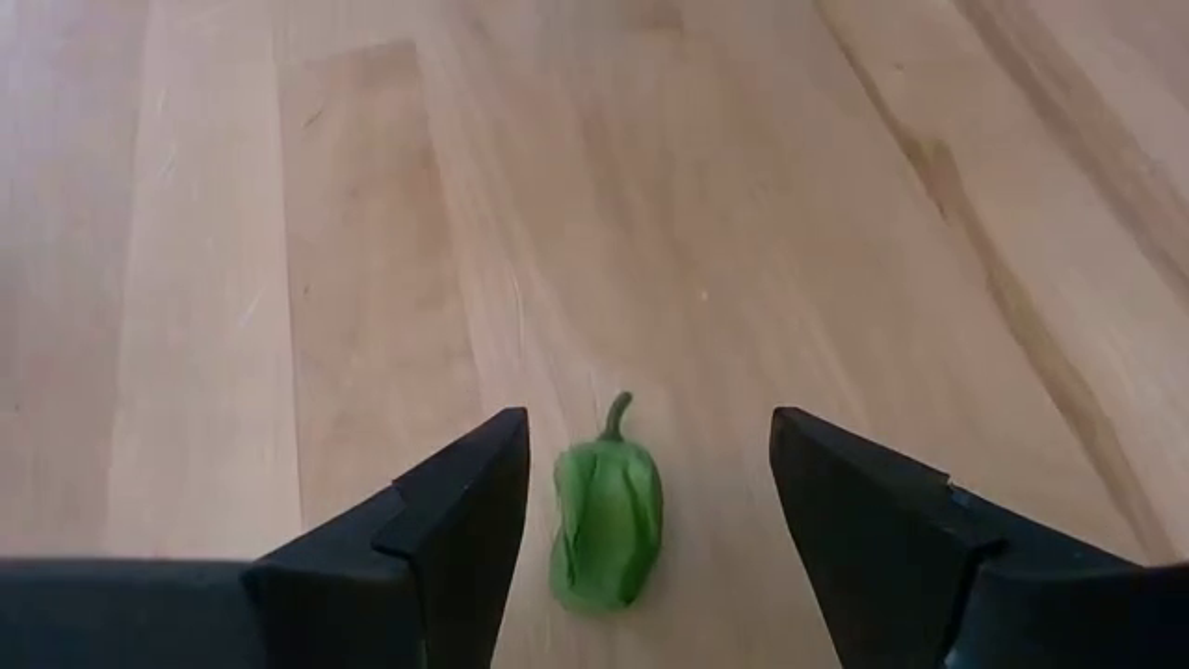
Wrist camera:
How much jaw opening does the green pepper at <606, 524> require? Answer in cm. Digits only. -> 2.2
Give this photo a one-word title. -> Pepper
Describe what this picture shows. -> A small green pepper with a curved stem lies on a light wooden surface between two dark gripper fingers.
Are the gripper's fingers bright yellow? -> No, the gripper's fingers are black.
